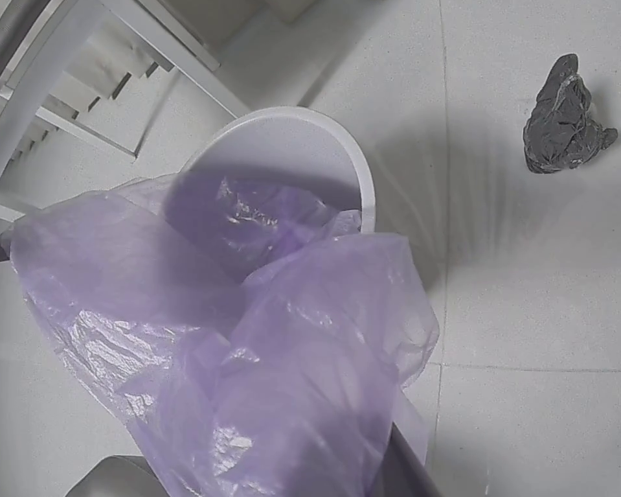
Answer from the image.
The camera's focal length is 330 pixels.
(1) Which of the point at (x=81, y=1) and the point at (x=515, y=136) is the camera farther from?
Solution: the point at (x=515, y=136)
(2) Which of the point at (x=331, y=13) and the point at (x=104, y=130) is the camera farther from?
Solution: the point at (x=104, y=130)
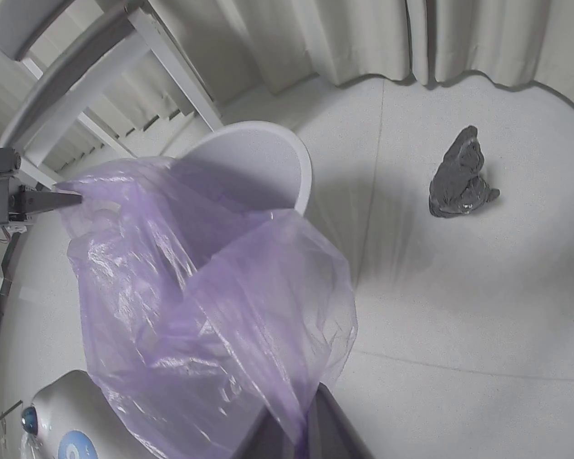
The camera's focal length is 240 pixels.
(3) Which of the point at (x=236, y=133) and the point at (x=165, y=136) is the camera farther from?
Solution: the point at (x=165, y=136)
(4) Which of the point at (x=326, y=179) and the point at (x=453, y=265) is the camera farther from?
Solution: the point at (x=326, y=179)
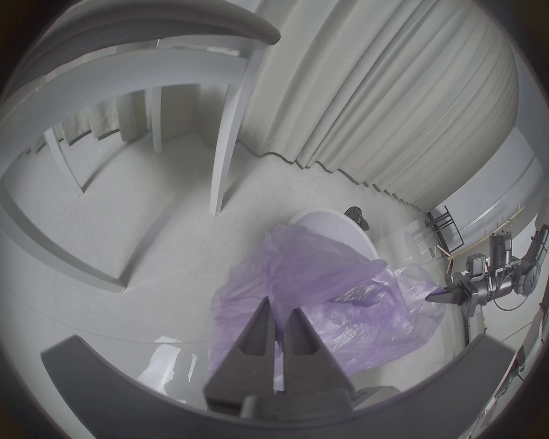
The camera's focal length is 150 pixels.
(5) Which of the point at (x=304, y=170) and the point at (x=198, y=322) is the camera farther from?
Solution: the point at (x=304, y=170)
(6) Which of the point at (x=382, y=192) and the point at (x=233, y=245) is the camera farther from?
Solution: the point at (x=382, y=192)
